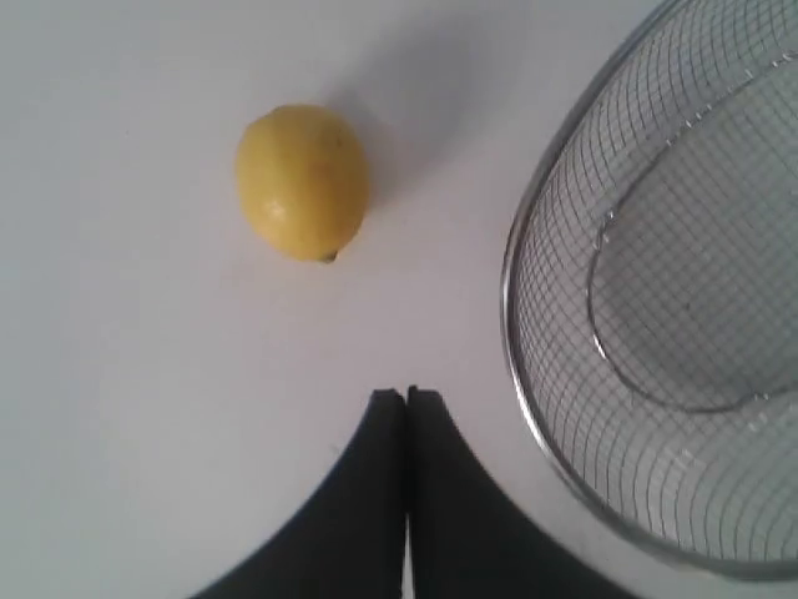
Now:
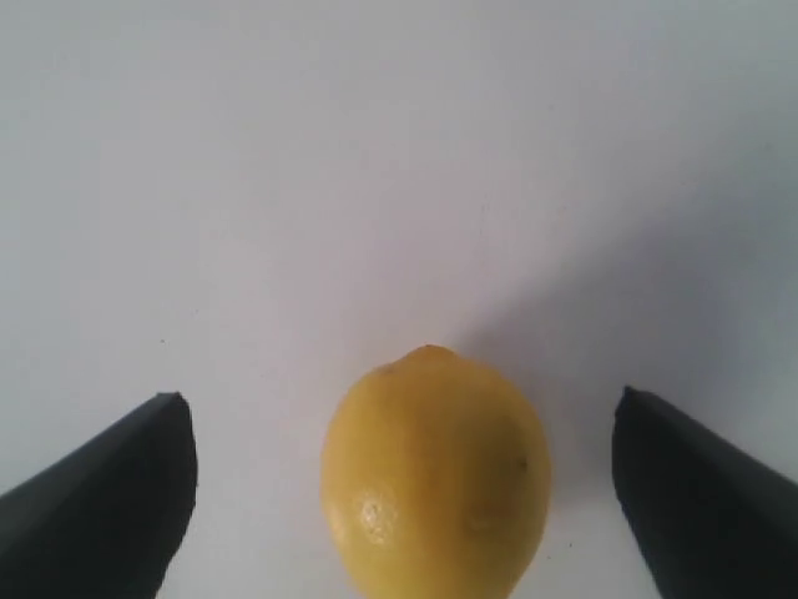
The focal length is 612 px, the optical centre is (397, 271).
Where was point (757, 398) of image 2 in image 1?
[495, 104]
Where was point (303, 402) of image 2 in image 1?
[220, 175]
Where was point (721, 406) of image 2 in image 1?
[475, 114]
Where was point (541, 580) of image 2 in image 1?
[390, 242]
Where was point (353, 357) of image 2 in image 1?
[245, 139]
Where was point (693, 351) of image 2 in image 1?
[453, 84]
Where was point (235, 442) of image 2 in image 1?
[182, 210]
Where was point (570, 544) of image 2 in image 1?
[402, 218]
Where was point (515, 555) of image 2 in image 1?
[343, 189]
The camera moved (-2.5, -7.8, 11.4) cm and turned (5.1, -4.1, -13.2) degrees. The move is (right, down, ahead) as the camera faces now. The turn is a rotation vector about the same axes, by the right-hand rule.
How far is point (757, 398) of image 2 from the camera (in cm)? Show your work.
Match in image 1: (495, 104)
Lens distortion: small
With the camera's turn undone = (495, 104) rotated by (-5.1, 4.1, 13.2) degrees = (567, 190)
Parallax in y = 190 - 398 = -208 px
Pixels from centre = 190 - 271 = -81 px
Depth = (focal length · move down - pixels from centre · move ahead) / parallax = (612 · (-7.8) - (-81) · 11.4) / (-208) = (-4773.6 - (-923.4)) / (-208) = -3850.2 / (-208) = 18.5 cm
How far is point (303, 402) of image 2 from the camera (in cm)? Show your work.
Match in image 1: (220, 175)
Lens distortion: small
With the camera's turn undone = (220, 175) rotated by (-5.1, 4.1, 13.2) degrees = (288, 199)
Parallax in y = 199 - 402 = -203 px
Pixels from centre = 199 - 271 = -72 px
Depth = (focal length · move down - pixels from centre · move ahead) / parallax = (612 · (-7.8) - (-72) · 11.4) / (-203) = (-4773.6 - (-820.8)) / (-203) = -3952.8 / (-203) = 19.5 cm
